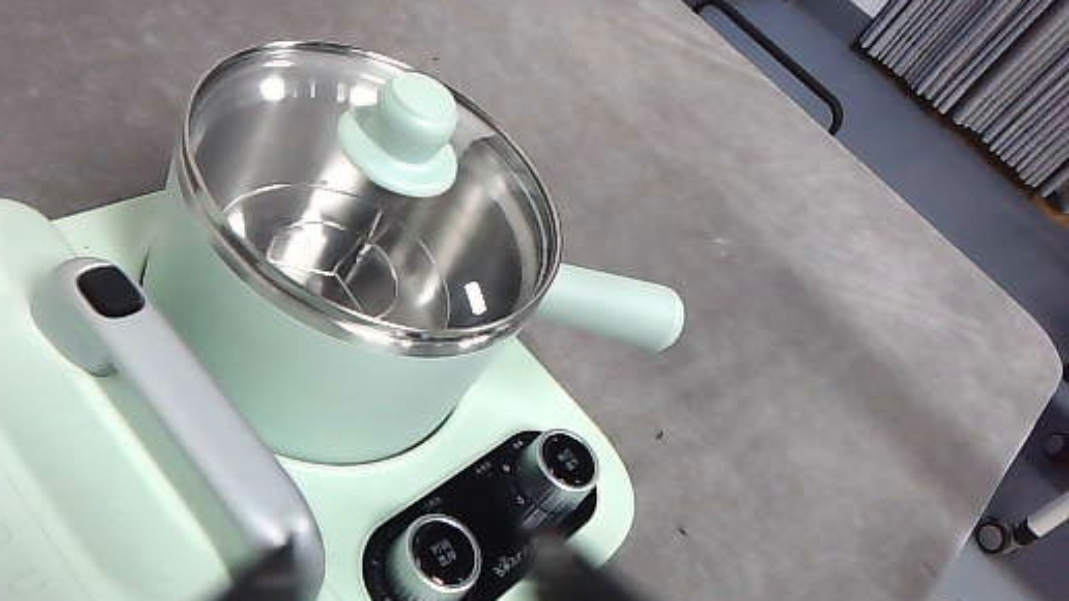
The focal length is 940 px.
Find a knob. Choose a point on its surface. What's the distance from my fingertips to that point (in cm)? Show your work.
Where the fingertips would meet: pixel (429, 556), depth ~ 12.3 cm
Knob: pixel (436, 556), depth ~ 35.5 cm
Ahead = object depth - fingertip depth = 35.5 - 12.3 = 23.2 cm
Right of the fingertips ~ 0.5 cm
Down from the fingertips ~ 5.6 cm
Distance = sqrt(ahead**2 + right**2 + down**2) = sqrt(23.2**2 + 0.5**2 + 5.6**2) = 23.9 cm
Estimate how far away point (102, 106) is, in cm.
54.1
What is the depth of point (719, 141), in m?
0.811
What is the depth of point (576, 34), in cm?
83.1
